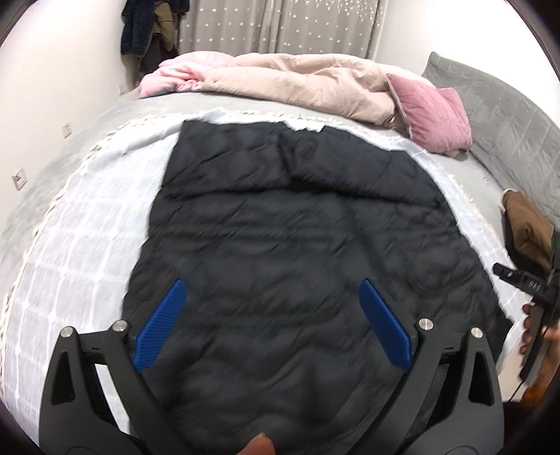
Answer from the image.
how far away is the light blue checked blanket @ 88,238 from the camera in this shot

22.6 cm

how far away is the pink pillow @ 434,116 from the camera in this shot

62.7 cm

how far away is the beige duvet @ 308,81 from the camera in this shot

67.2 cm

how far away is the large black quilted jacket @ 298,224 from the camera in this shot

27.4 cm

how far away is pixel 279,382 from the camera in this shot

14.4 cm

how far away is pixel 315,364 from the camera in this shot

15.7 cm

